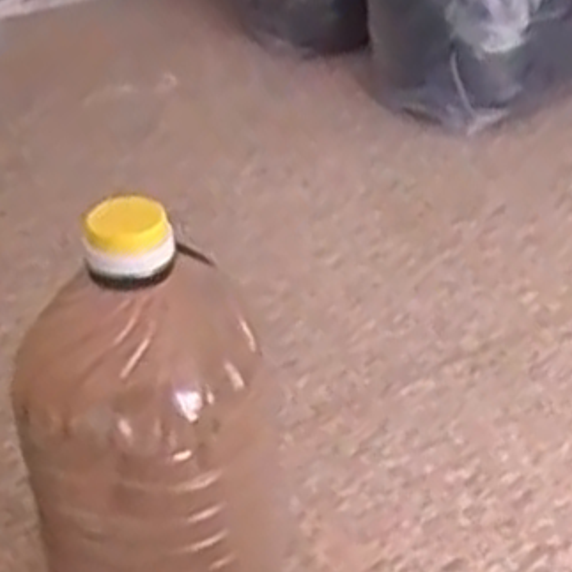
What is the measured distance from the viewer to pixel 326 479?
1132 mm

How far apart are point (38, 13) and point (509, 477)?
2.874 feet

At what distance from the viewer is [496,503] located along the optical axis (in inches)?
43.49

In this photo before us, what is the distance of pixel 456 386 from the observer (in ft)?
3.972

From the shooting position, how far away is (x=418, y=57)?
4.903 ft

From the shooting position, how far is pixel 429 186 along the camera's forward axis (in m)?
1.427

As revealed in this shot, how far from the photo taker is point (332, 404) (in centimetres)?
120.6

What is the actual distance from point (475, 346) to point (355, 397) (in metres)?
0.142

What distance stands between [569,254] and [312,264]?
0.278 metres

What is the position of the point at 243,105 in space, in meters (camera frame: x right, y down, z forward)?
(-0.053, -0.224, 1.590)

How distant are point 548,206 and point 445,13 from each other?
10.12 inches

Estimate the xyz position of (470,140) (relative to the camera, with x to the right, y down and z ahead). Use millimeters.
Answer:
(217, -170, 1489)

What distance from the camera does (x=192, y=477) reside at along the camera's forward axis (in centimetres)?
83.9

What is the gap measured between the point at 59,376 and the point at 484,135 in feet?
2.683

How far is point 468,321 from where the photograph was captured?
128.4 centimetres

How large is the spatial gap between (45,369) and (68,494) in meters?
0.105

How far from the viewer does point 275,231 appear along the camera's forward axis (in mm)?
1388

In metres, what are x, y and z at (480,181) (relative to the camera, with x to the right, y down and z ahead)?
(0.221, -0.118, 1.434)
